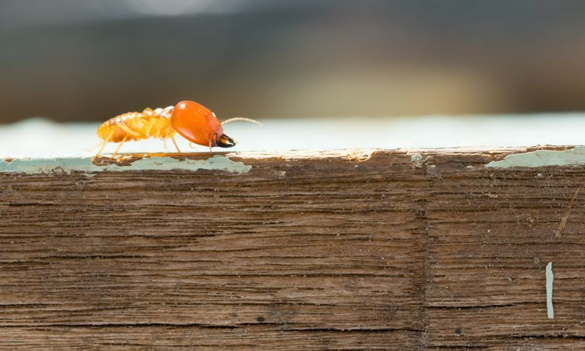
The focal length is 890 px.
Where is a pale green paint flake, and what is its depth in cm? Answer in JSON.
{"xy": [549, 291], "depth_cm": 5.5}
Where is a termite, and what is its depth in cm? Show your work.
Location: (168, 126)
Edges: (97, 130), (260, 123)
Span in pixels = √((260 − 97)² + (130 − 123)²) = 163 px
Physical span ≈ 1.2 cm
Distance from the camera = focal length × physical span / span in pixels = 890 × 1.2 / 163 = 6.6 cm
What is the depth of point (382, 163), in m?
0.05
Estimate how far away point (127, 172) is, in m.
0.05
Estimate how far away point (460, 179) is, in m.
0.05
